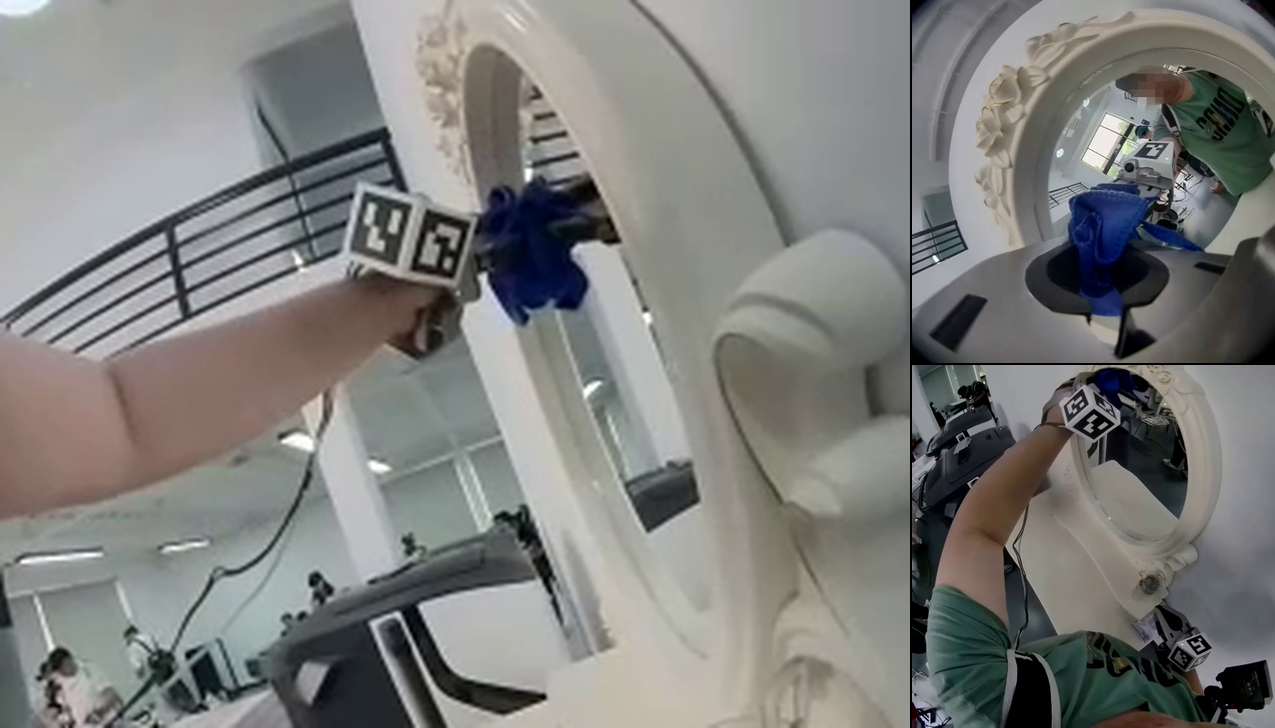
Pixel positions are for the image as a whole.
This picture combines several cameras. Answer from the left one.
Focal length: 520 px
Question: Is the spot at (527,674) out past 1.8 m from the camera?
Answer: nope

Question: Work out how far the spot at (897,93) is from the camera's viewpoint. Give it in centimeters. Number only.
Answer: 11.1

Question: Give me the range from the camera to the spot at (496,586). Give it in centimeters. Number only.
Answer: 109.0

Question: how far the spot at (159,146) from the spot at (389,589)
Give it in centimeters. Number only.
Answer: 413.2

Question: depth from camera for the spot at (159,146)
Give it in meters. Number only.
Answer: 3.842

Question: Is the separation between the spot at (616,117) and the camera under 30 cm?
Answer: yep

